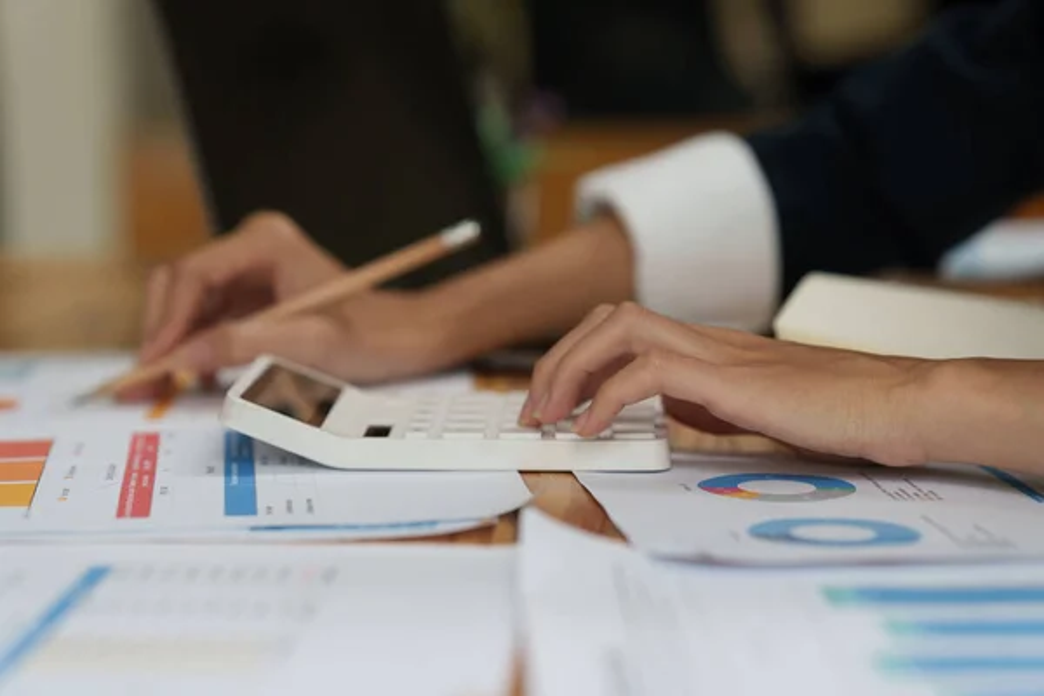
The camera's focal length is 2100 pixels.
Between the white shirt cuff and the white calculator, the greater distance from the camera belongs to the white shirt cuff.
The camera depth at point (923, 214) is 104.5 centimeters.
In camera coordinates, point (376, 441) has a depth of 75.4 centimeters.
The camera depth at point (244, 134) is 114.9 centimeters.
The depth of point (940, 552) is 63.6 centimeters.
Measured point to point, the white calculator at pixel (427, 428) and the white shirt cuff at pixel (696, 230) are 26.9 centimeters apart.
